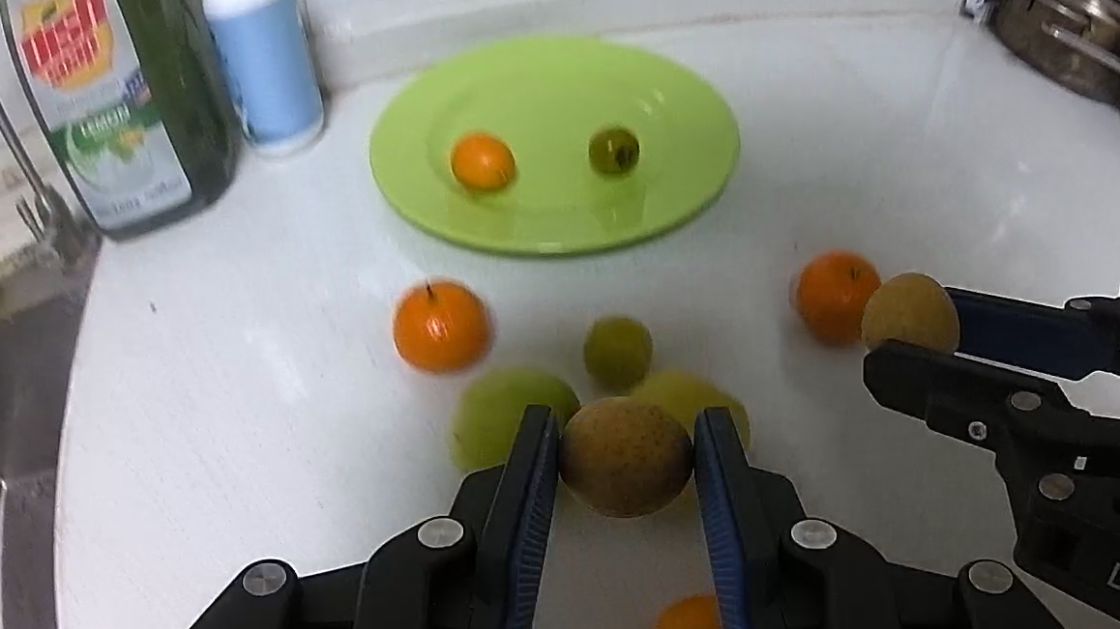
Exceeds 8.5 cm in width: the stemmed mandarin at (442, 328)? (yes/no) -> no
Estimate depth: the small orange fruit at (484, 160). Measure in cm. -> 30.8 cm, roughly.
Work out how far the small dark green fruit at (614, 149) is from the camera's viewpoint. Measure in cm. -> Depth: 31.9 cm.
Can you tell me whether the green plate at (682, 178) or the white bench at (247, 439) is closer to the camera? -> I'd say the white bench.
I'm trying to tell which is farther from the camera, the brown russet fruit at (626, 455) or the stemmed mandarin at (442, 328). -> The farther one is the stemmed mandarin.
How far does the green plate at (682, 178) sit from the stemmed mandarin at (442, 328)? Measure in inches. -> Close to 6.4 in.
